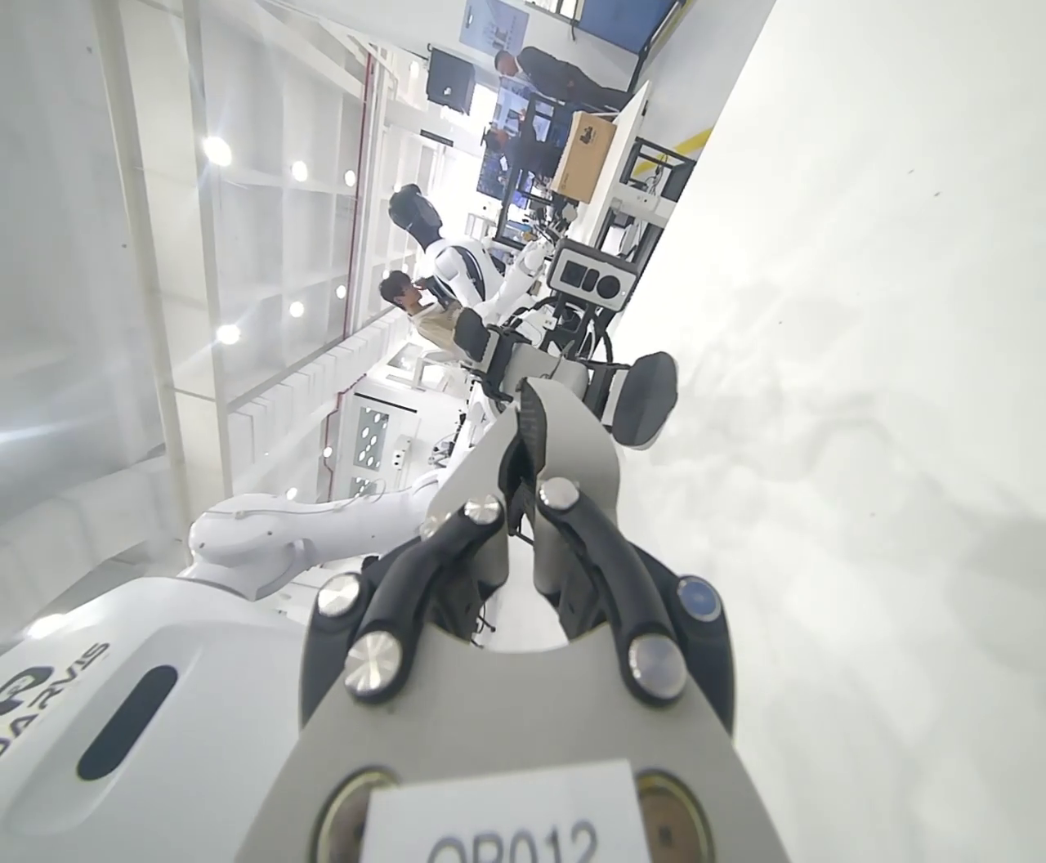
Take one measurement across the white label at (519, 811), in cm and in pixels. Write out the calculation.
Actual size ≈ 3.2 cm
Opposite edges: (368, 811), (639, 811)
Size in pixels = 639 − 368 = 271 px
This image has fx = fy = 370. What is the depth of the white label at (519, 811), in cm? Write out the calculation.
Distance = focal length × actual size ÷ size in pixels = 370 × 3.2 ÷ 271 = 4.4 cm
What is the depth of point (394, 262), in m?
5.47
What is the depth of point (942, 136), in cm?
17.6
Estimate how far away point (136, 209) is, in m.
2.94
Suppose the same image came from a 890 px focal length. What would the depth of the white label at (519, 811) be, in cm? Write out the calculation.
Distance = focal length × actual size ÷ size in pixels = 890 × 3.2 ÷ 271 = 10.5 cm
